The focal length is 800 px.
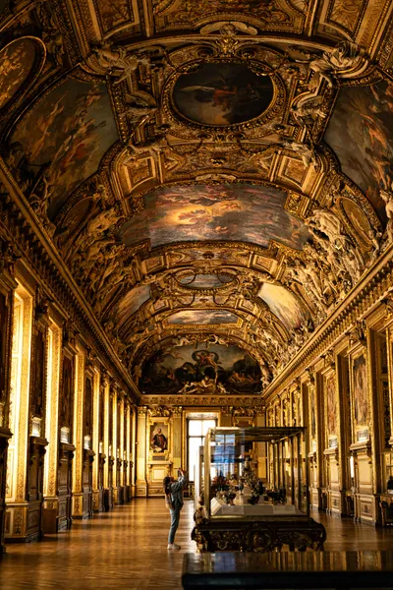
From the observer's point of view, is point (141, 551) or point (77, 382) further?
point (77, 382)

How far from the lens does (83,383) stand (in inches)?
1071

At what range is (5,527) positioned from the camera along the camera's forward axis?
1711 centimetres

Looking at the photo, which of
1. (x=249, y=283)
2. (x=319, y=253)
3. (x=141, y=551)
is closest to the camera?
(x=141, y=551)

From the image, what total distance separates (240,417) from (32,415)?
112ft

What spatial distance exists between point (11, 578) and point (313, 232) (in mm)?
15547

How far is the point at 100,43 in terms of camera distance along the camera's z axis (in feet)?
47.8

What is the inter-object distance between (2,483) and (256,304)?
927 inches

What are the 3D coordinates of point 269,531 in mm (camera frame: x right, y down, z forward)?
(1080, 3466, 11960)

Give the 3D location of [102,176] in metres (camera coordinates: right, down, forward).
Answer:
(-2.35, -2.97, 19.88)

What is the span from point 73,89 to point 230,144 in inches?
217

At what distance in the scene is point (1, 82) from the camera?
525 inches

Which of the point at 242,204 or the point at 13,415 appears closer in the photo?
the point at 13,415

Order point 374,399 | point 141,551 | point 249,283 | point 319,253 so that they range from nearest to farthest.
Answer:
1. point 141,551
2. point 374,399
3. point 319,253
4. point 249,283

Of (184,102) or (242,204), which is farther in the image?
(242,204)

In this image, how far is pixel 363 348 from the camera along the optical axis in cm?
2322

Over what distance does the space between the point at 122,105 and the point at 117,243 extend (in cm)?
903

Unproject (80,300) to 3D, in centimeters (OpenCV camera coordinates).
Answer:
(-357, 16, 2467)

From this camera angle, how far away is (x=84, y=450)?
88.6ft

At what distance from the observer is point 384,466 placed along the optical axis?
2148cm

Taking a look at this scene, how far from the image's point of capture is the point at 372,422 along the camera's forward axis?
21.6m

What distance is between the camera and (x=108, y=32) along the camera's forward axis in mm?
14399

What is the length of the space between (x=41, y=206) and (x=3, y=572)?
320 inches
